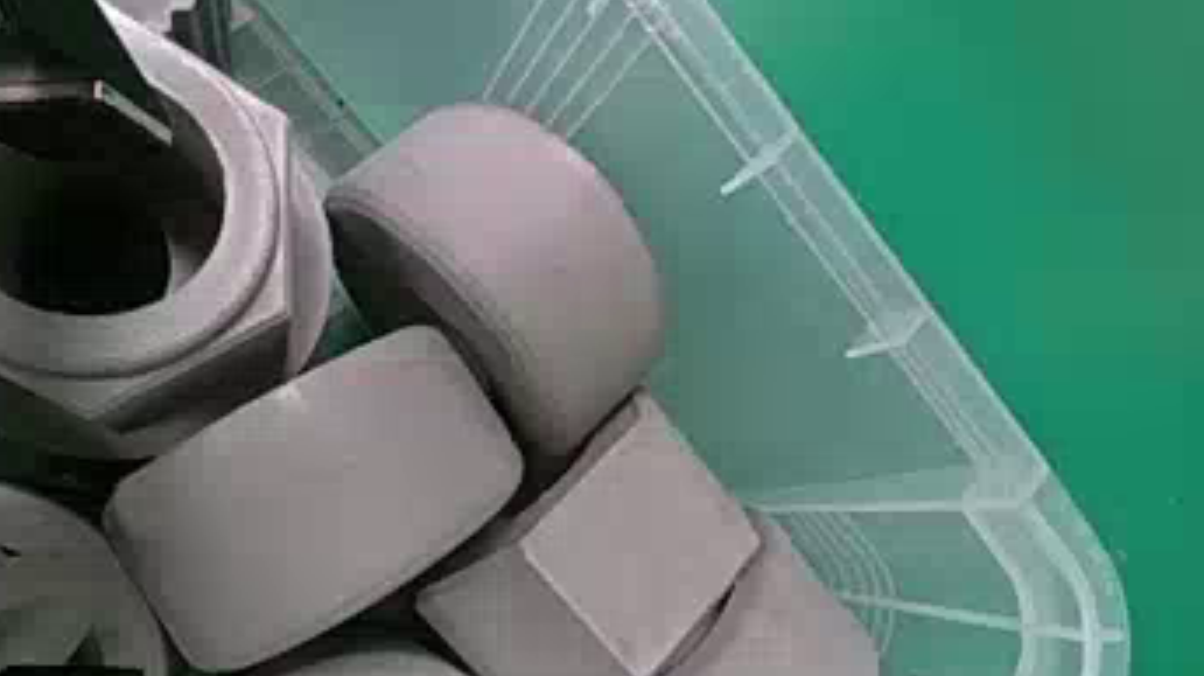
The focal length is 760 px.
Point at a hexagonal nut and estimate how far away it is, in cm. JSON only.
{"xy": [568, 614], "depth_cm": 18.7}
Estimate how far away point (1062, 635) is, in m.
0.18
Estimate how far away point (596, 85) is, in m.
0.17
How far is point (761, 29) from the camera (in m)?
0.34
